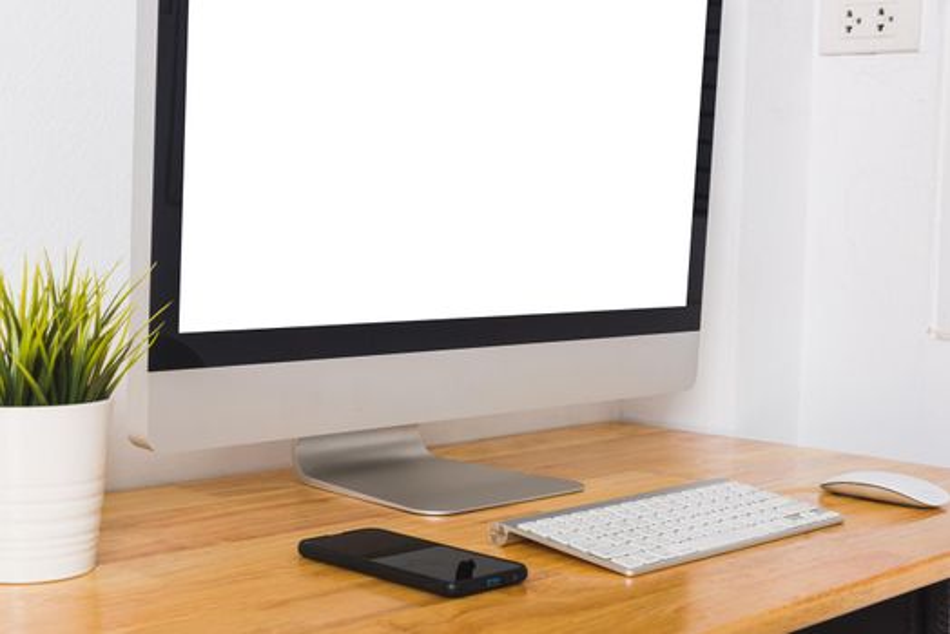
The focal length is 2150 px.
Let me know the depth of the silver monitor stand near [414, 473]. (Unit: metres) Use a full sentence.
The silver monitor stand near [414, 473] is at a depth of 1.743 m.
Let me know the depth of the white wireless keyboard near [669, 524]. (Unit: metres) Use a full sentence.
The white wireless keyboard near [669, 524] is at a depth of 1.565 m.
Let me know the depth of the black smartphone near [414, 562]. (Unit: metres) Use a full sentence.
The black smartphone near [414, 562] is at a depth of 1.442 m.
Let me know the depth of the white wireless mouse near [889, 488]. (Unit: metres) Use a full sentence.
The white wireless mouse near [889, 488] is at a depth of 1.692 m.
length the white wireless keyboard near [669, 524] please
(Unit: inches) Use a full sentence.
End to end, the white wireless keyboard near [669, 524] spans about 9.9 in.
